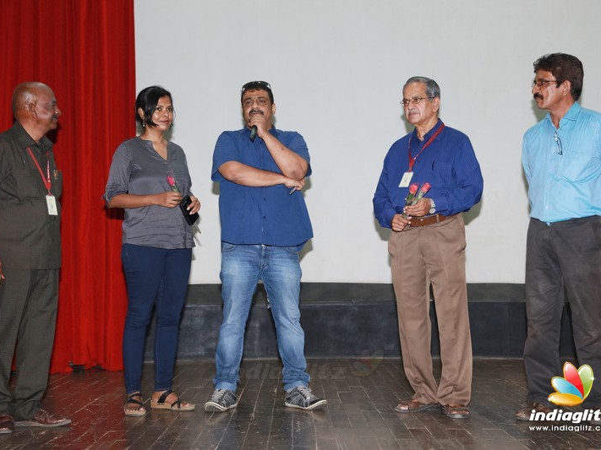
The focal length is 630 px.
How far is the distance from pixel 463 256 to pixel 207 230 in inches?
99.3

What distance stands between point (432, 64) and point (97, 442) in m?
3.98

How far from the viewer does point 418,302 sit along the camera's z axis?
3.39 m

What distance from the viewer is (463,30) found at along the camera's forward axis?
5370 mm

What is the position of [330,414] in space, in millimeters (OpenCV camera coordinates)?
(154, 990, 3304)

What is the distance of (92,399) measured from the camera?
3.75 metres

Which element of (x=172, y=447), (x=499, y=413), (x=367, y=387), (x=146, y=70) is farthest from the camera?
(x=146, y=70)

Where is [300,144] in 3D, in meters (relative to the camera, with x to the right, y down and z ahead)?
(0.00, -0.45, 3.57)

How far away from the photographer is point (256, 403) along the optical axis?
11.7 ft

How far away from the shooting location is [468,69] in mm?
5374

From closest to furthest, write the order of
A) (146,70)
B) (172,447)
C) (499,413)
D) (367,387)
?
(172,447) → (499,413) → (367,387) → (146,70)

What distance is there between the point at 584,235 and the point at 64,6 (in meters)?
3.97

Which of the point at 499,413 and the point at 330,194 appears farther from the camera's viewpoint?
the point at 330,194

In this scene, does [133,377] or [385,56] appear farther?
[385,56]

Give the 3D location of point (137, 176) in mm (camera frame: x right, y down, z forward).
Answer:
(-882, -265, 3437)

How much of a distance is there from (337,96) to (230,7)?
116 centimetres

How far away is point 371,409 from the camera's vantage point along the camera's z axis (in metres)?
3.44

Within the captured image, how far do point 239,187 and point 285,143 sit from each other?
37 cm

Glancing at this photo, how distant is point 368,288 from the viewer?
5279mm

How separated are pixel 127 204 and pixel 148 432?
1164 mm

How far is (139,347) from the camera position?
3.38m

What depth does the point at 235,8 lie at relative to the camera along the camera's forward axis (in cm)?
530

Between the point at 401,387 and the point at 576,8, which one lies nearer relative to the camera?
the point at 401,387
